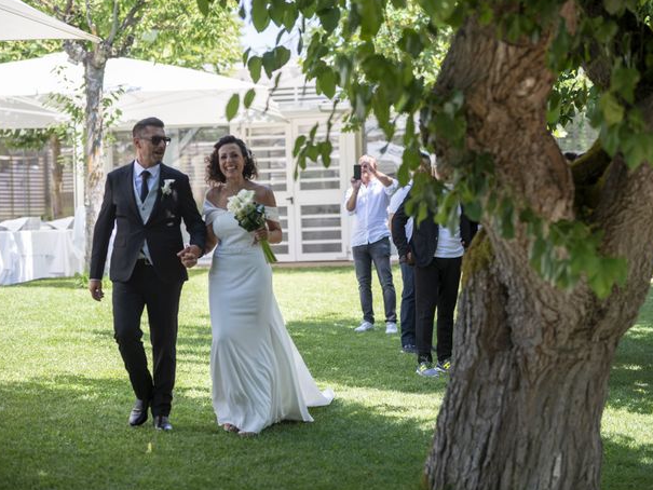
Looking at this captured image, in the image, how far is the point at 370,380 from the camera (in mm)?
9376

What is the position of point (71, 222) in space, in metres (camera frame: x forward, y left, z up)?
(21.24, 5.03, 0.44)

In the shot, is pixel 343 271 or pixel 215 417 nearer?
pixel 215 417

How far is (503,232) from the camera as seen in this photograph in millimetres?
3699

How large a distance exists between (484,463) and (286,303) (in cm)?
1123

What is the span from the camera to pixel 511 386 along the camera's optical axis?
190 inches

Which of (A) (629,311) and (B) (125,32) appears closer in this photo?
(A) (629,311)

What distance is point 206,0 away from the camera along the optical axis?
457 cm

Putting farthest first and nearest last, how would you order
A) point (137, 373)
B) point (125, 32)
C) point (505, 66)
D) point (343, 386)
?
point (125, 32) > point (343, 386) > point (137, 373) > point (505, 66)

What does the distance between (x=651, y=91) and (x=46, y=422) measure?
4.72m

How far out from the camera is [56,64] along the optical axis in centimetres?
1816

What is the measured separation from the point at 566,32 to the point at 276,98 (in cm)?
2165

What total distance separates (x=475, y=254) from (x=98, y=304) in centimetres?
1082

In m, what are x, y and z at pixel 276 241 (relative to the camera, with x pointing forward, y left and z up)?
(7.64, 0.35, 0.03)

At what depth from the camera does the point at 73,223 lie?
20.7m

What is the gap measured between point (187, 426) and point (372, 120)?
18.5 meters

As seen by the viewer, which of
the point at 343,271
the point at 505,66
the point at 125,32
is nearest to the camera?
the point at 505,66

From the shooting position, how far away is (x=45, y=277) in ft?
66.2

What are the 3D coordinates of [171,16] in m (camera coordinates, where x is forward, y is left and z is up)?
(19.55, 2.83, 4.16)

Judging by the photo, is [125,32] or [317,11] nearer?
[317,11]

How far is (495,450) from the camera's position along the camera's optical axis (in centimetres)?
489

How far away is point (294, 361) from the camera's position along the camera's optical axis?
7680mm

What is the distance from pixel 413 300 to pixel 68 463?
5.76 metres
